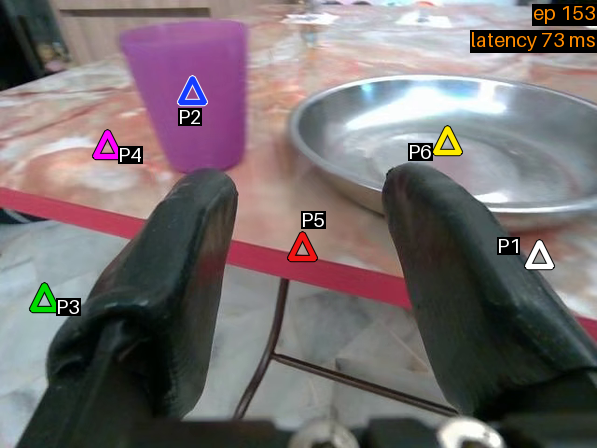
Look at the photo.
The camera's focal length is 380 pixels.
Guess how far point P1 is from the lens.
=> That's 0.167 m.
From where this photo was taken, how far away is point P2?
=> Around 0.200 m.
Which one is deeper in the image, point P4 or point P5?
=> My answer is point P4.
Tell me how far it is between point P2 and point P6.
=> Straight line: 0.169 m.
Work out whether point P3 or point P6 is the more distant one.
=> I'd go with point P3.
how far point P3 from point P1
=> 1.285 m or so.
